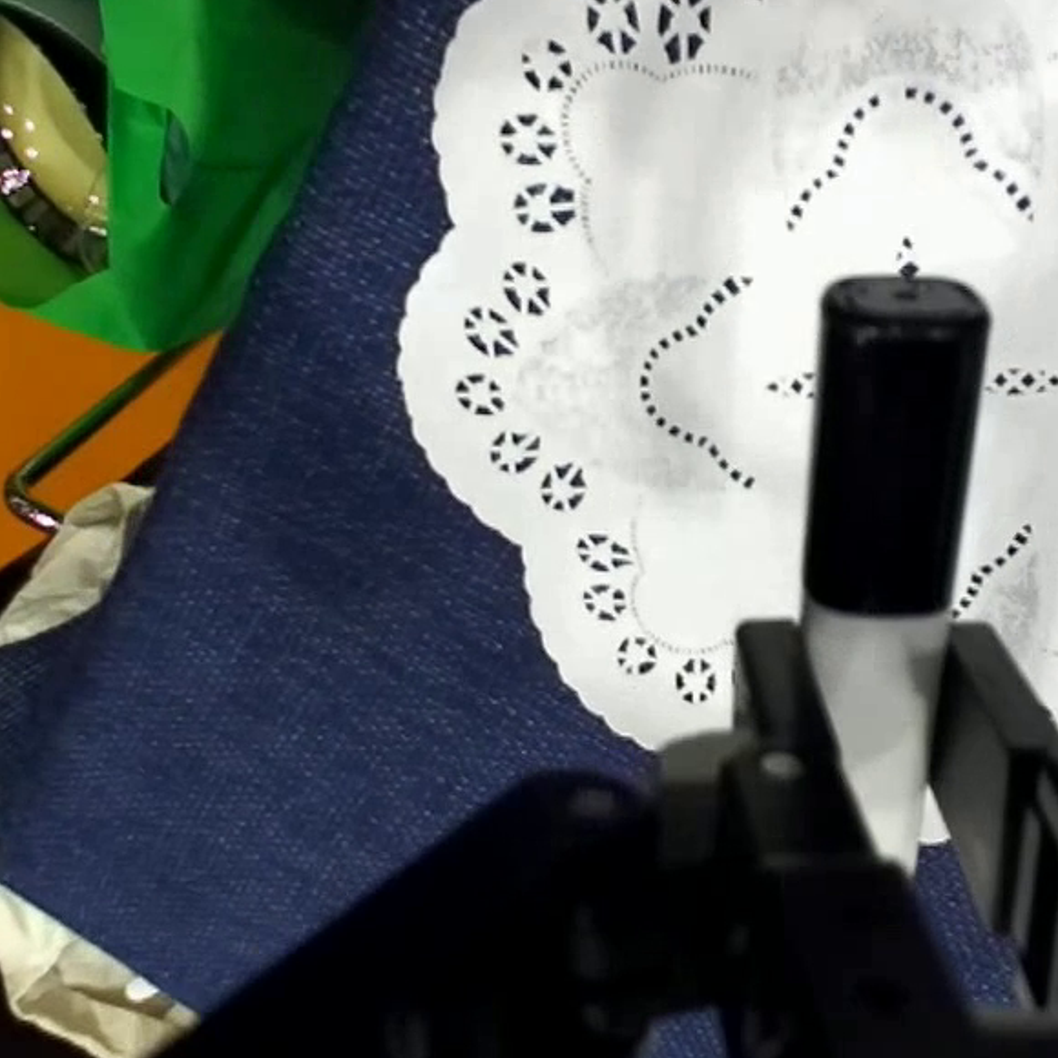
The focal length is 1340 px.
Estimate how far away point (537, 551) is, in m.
0.345
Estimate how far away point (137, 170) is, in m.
0.814
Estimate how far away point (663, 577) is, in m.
0.342
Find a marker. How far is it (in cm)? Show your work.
Pixel: (894, 449)
Opposite edges: (805, 559), (955, 578)
Span in pixels = sqrt((955 - 805)^2 + (578 - 559)^2) = 151 px
Physical span: about 1.9 cm
Depth = focal length * physical span / span in pixels = 1340 * 1.9 / 151 = 16.9 cm
